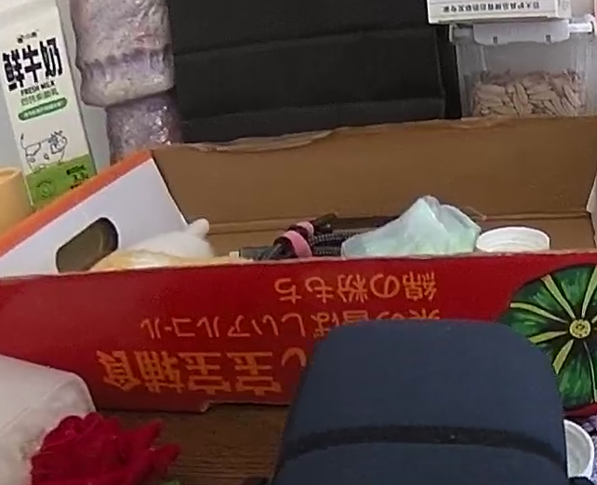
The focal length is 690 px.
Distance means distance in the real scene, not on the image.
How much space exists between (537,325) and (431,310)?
3.8cm

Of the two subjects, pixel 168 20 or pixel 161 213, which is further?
pixel 168 20

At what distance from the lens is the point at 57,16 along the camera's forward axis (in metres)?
0.634

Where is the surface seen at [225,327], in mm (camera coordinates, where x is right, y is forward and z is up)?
(-29, 266, -32)

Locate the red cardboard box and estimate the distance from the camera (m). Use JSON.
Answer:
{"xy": [263, 329], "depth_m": 0.261}

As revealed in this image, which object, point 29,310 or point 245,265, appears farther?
point 29,310

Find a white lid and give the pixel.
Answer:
(510, 240)

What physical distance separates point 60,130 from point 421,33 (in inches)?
14.21

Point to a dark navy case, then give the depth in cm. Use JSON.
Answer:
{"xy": [422, 475], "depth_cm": 10.3}

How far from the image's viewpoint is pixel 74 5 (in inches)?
25.71

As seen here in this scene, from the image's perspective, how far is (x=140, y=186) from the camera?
19.04 inches

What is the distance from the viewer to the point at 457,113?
595 millimetres

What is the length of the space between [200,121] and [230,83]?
0.050m

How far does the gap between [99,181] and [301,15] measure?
255 millimetres

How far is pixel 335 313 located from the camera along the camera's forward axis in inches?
9.83

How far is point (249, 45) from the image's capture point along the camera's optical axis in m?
0.620

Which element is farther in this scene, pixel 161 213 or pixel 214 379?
pixel 161 213

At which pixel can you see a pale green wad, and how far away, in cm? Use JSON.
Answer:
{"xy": [417, 228], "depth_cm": 29.7}

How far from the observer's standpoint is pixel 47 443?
24.1 cm

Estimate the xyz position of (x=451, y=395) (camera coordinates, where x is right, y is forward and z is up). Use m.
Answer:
(0.027, 0.118, -0.027)

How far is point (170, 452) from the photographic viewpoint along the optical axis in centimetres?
23.2
